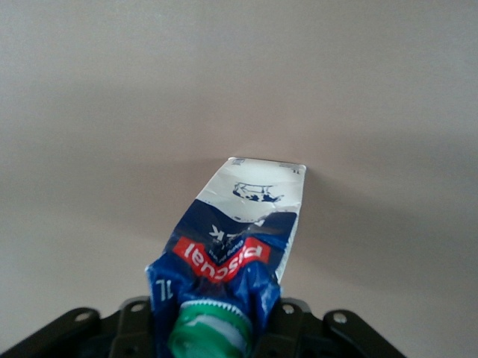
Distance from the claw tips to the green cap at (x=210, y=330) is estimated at 0.061m.
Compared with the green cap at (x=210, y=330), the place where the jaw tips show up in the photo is higher.
